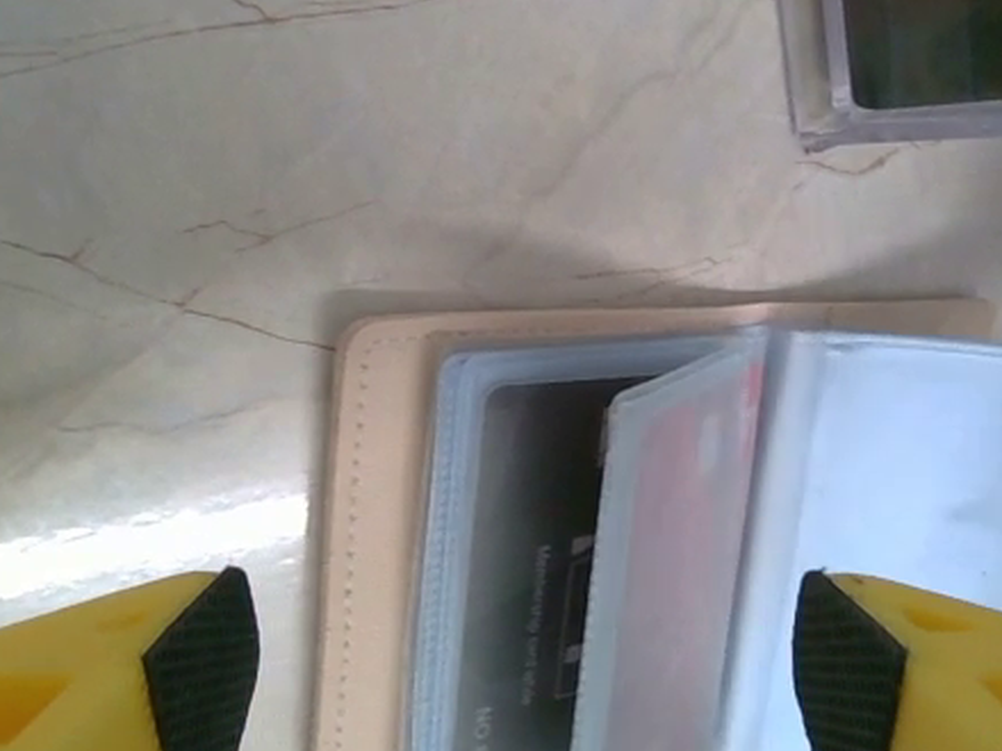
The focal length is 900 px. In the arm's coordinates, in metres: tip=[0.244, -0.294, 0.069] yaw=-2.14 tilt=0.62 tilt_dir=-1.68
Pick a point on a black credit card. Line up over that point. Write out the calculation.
Black credit card: pixel (527, 556)
Going straight down, the gripper lands at: (340, 461)
Offset right in the picture ~ 0.028 m
Offset up in the picture ~ -0.020 m
Picture right, in the arm's axes = (cos(yaw), sin(yaw)) = (cos(-2.14), sin(-2.14)) = (-0.539, -0.842)
Picture up, in the arm's axes = (-sin(yaw), cos(yaw)) = (0.842, -0.539)
Move = offset right * picture right + offset up * picture up = 0.028 * (-0.539, -0.842) + (-0.020) * (0.842, -0.539) = (-0.032, -0.013) m
New position = tip + move = (0.244, -0.294) + (-0.032, -0.013) = (0.212, -0.307) m
Distance to move = sqrt((-0.032)**2 + (-0.013)**2) = 0.035 m
Lined up already (within 0.02 m)? 0.035 >= 0.02, so no
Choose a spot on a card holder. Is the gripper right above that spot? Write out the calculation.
Card holder: pixel (360, 579)
Going straight down, the gripper lands at: (340, 461)
Offset right in the picture ~ 0.003 m
Offset up in the picture ~ -0.021 m
Picture right, in the arm's axes = (cos(yaw), sin(yaw)) = (cos(-2.14), sin(-2.14)) = (-0.539, -0.842)
Picture up, in the arm's axes = (-sin(yaw), cos(yaw)) = (0.842, -0.539)
Move = offset right * picture right + offset up * picture up = 0.003 * (-0.539, -0.842) + (-0.021) * (0.842, -0.539) = (-0.019, 0.009) m
New position = tip + move = (0.244, -0.294) + (-0.019, 0.009) = (0.225, -0.285) m
Distance to move = sqrt((-0.019)**2 + 0.009**2) = 0.021 m
Lined up (within 0.02 m)? 0.021 >= 0.02, so no
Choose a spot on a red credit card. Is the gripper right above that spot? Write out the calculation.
Red credit card: pixel (688, 565)
Going straight down, the gripper lands at: (340, 461)
Offset right in the picture ~ 0.061 m
Offset up in the picture ~ -0.031 m
Picture right, in the arm's axes = (cos(yaw), sin(yaw)) = (cos(-2.14), sin(-2.14)) = (-0.539, -0.842)
Picture up, in the arm's axes = (-sin(yaw), cos(yaw)) = (0.842, -0.539)
Move = offset right * picture right + offset up * picture up = 0.061 * (-0.539, -0.842) + (-0.031) * (0.842, -0.539) = (-0.059, -0.035) m
New position = tip + move = (0.244, -0.294) + (-0.059, -0.035) = (0.185, -0.329) m
Distance to move = sqrt((-0.059)**2 + (-0.035)**2) = 0.069 m
Lined up (within 0.02 m)? 0.069 >= 0.02, so no
